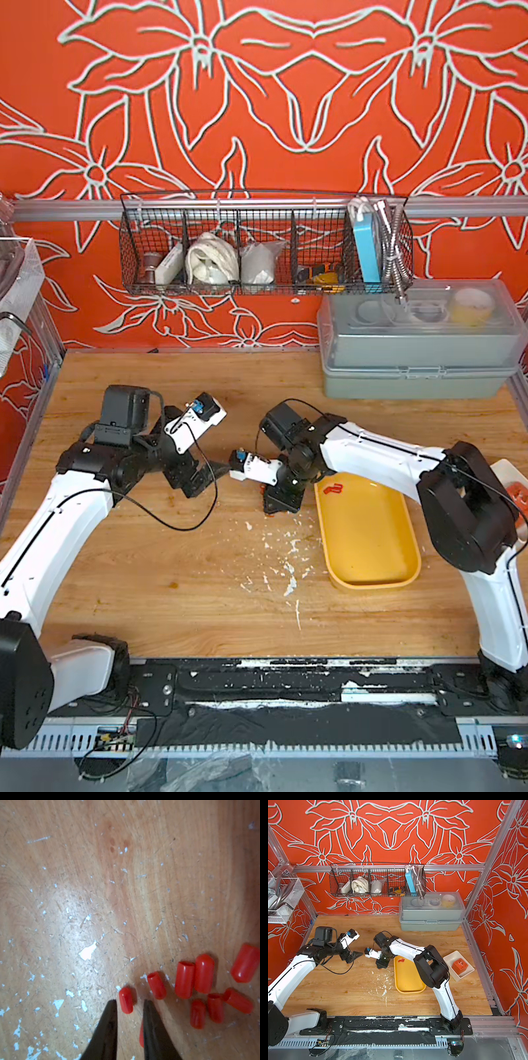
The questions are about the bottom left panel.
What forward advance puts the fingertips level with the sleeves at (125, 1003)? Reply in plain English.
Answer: Along the gripper's pointing direction, the sleeves at (125, 1003) lies ahead of the fingertips by 1.3 cm.
